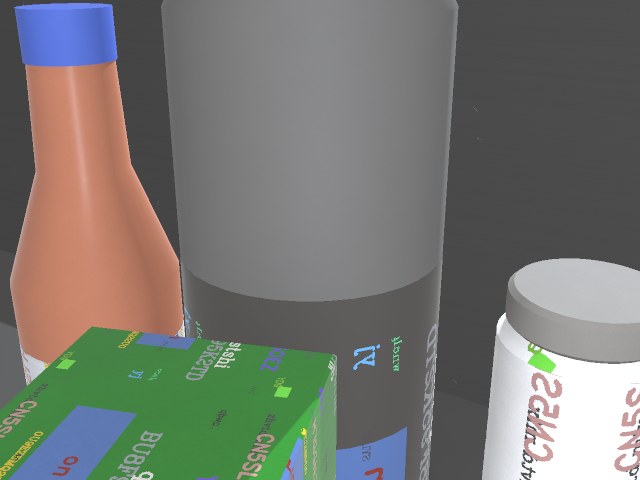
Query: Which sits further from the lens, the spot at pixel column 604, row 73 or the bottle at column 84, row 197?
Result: spot at pixel column 604, row 73
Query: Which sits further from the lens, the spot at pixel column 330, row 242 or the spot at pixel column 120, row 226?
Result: spot at pixel column 120, row 226
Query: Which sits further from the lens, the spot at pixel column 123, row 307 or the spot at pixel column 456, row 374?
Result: spot at pixel column 456, row 374
